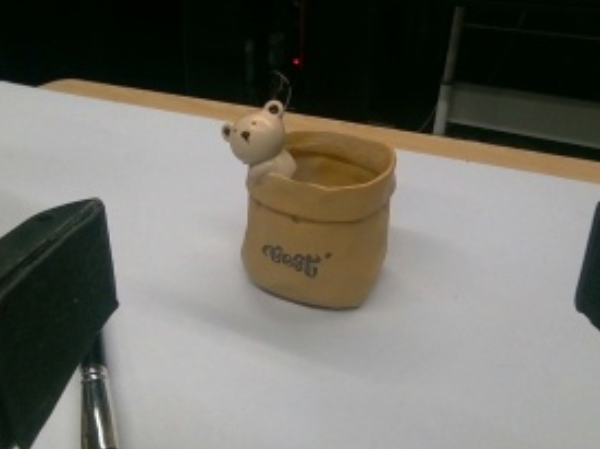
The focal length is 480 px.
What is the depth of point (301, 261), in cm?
24.2
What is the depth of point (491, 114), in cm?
161.7
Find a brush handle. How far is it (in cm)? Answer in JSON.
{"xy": [97, 406], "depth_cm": 19.7}
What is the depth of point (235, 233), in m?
0.33
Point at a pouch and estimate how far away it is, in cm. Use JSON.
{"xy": [318, 231], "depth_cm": 23.1}
